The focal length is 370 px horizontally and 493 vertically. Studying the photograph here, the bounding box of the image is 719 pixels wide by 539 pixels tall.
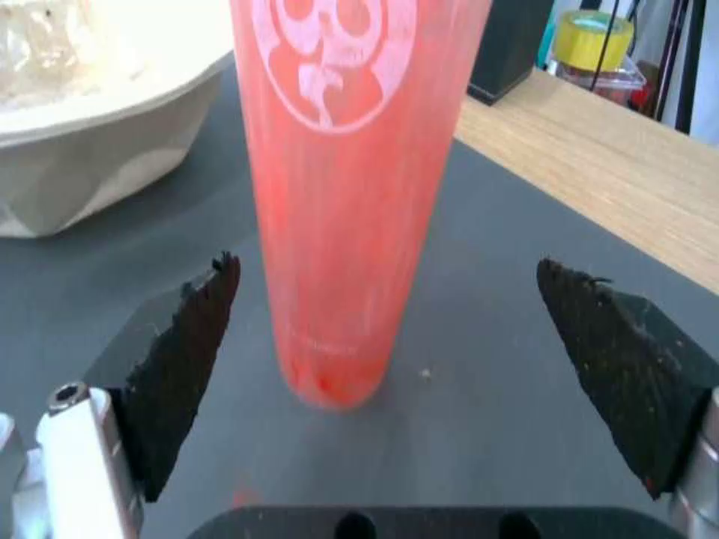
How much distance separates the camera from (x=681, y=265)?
0.927 ft

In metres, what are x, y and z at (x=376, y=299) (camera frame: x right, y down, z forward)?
(0.005, 0.009, 0.130)

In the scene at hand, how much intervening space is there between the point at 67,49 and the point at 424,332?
0.276 m

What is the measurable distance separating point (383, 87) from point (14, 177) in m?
0.182

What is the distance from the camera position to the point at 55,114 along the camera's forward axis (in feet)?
0.496

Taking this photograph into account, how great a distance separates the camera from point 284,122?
0.092 metres

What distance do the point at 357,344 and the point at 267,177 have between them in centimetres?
6.2

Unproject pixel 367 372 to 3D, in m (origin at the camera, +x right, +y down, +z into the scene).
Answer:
(0.002, 0.035, 0.161)

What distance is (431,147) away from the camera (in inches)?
4.03

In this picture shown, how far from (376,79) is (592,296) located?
73 millimetres

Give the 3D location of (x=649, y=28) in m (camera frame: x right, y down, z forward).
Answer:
(1.598, -0.995, 2.020)

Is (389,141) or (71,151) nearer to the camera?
(389,141)

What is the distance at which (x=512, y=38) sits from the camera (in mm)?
363

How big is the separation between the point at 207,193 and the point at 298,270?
0.544 ft

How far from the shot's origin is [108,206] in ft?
0.767

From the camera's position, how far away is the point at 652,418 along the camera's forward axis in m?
0.081

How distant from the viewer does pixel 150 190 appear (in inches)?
9.77

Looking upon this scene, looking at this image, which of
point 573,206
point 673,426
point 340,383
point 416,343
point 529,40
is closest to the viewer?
point 673,426

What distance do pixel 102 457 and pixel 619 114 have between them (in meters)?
0.543

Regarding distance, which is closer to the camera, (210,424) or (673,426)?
(673,426)

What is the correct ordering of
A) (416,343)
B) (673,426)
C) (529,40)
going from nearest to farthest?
(673,426) < (416,343) < (529,40)

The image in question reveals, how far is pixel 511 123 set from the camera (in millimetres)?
390

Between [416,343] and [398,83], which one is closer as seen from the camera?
[398,83]
